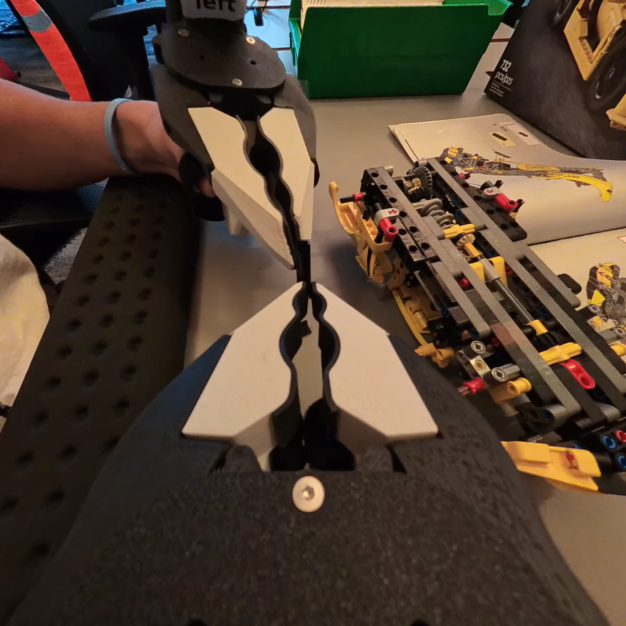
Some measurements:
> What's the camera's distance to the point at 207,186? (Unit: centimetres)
Roughly 17.5 centimetres.
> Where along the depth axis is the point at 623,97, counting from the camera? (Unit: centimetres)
Roughly 29.9 centimetres.
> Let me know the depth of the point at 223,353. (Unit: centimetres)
Roughly 8.8 centimetres.
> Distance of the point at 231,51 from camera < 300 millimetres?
Yes.
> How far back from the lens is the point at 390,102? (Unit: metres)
Roughly 0.427 metres.
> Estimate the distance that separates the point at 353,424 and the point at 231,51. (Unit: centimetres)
Roughly 22.0 centimetres.
